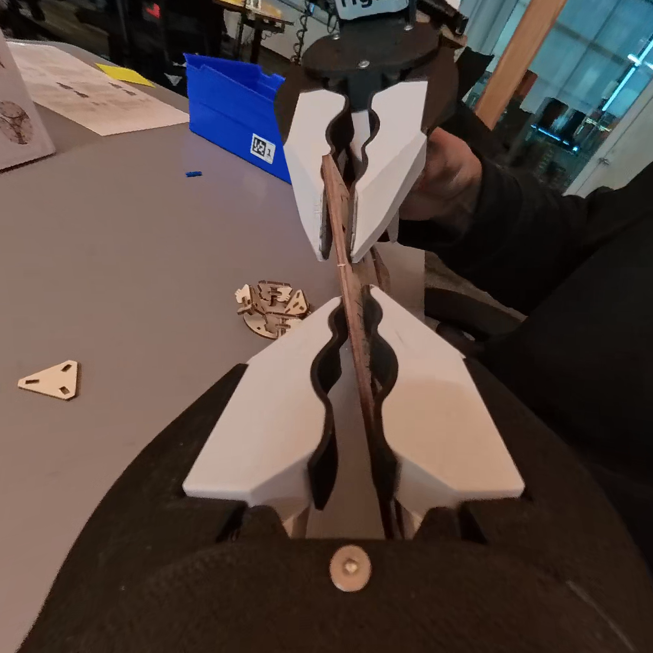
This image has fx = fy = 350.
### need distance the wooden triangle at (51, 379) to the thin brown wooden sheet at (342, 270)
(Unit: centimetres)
20 cm

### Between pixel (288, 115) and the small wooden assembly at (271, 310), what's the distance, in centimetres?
18 cm

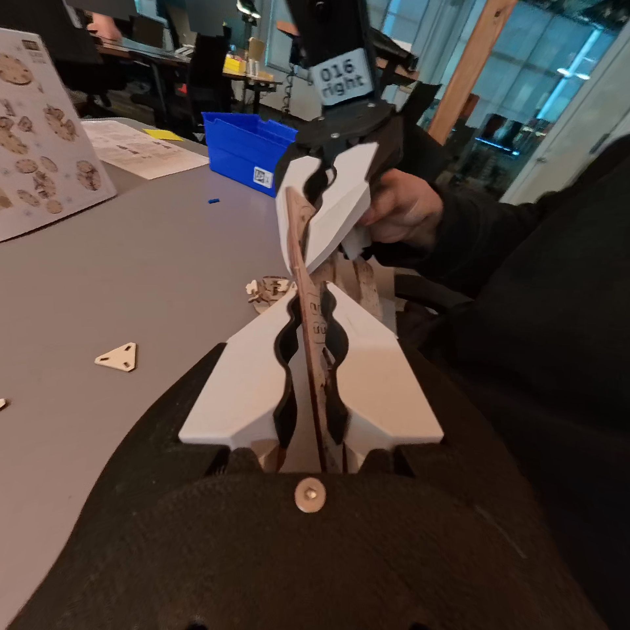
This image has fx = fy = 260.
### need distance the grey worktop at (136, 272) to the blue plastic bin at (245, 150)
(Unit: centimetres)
37 cm

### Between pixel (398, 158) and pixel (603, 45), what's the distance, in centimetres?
649 cm

